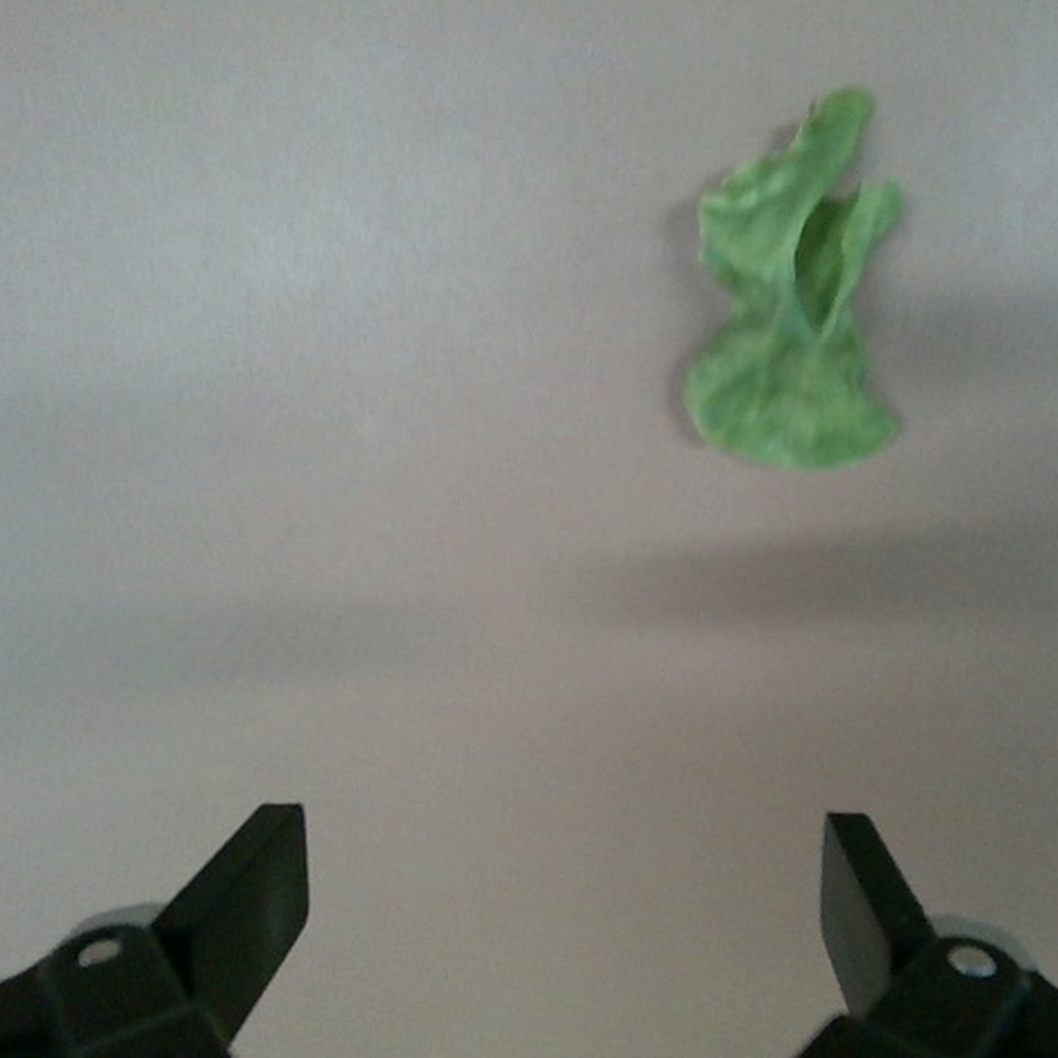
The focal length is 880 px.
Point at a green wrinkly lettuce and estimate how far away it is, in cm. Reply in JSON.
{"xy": [773, 388], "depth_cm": 30.3}
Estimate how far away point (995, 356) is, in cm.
31.8
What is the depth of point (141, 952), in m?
0.105
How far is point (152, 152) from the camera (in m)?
0.307
